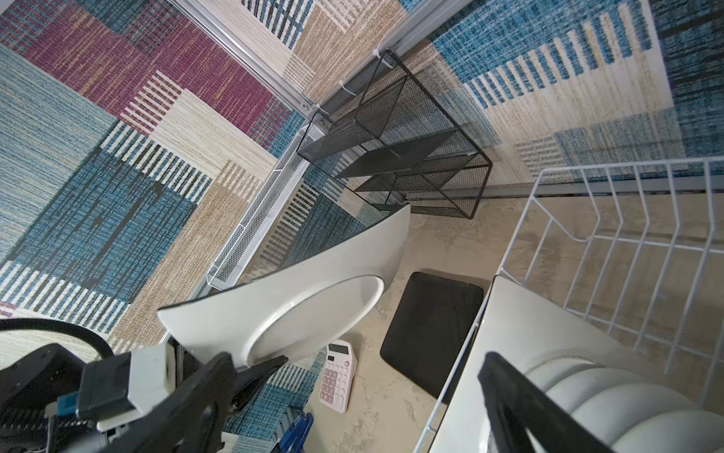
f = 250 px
distance camera the large square plate at 298,282
In cm, please. Just the number. 20.1
Range to the surface at 170,325, in cm? Just the number. 17.3
What depth does the camera see the surface at 244,171 at, in cm? Just the number. 68.7
In terms of distance from the camera, by what margin does the surface at 302,394 exceed the surface at 96,93, in cm? Just the number. 26.1
